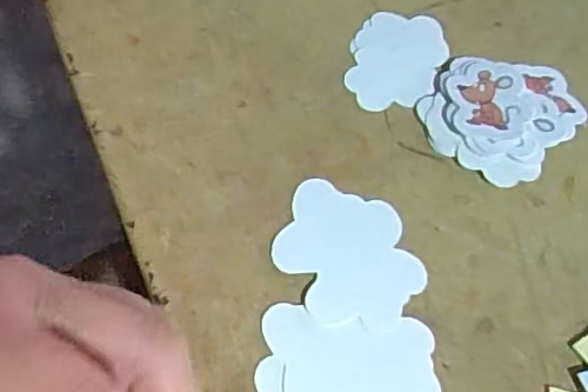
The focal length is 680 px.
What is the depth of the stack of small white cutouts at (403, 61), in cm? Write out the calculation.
Endpoints: (350, 54), (450, 54)
True size ≈ 4.6 cm
Size in the image = 450 − 350 = 100 px
Depth = focal length × true size / size in the image = 680 × 4.6 / 100 = 31.3 cm
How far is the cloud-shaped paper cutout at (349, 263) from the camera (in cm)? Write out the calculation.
Endpoints: (273, 262), (422, 262)
True size ≈ 5.8 cm
Size in the image = 422 − 273 = 149 px
Depth = focal length × true size / size in the image = 680 × 5.8 / 149 = 26.5 cm
